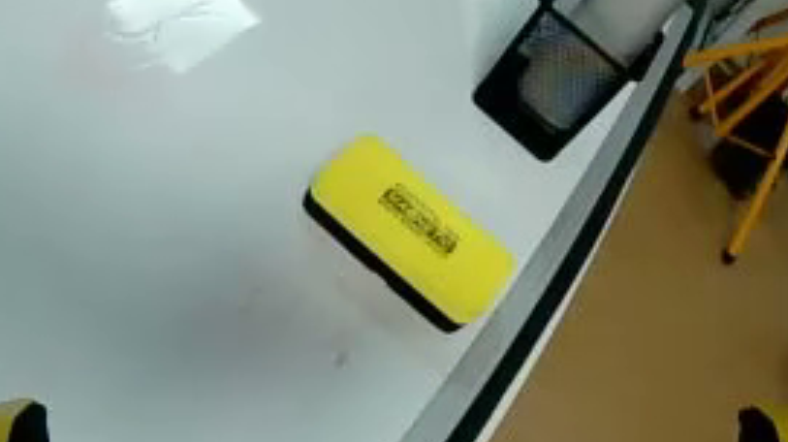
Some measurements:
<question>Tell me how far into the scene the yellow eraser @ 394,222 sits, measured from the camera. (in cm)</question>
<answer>30.7 cm.</answer>
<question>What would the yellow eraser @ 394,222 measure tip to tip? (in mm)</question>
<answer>108 mm.</answer>
